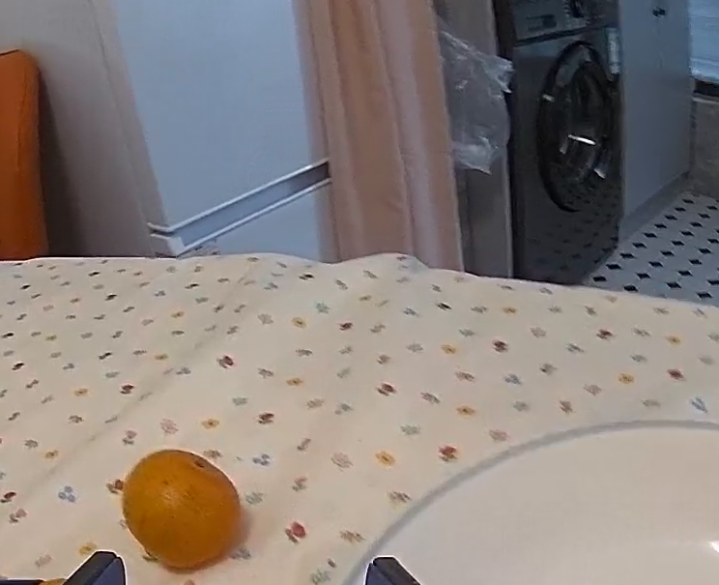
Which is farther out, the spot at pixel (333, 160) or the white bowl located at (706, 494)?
The spot at pixel (333, 160).
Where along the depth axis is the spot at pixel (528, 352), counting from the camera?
351 mm.
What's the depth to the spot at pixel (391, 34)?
1147 mm.
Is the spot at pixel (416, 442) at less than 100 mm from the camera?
No.
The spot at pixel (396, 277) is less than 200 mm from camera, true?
No.
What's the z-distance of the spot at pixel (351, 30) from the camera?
1122 mm.
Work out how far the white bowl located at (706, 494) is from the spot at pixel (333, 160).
1039 mm.
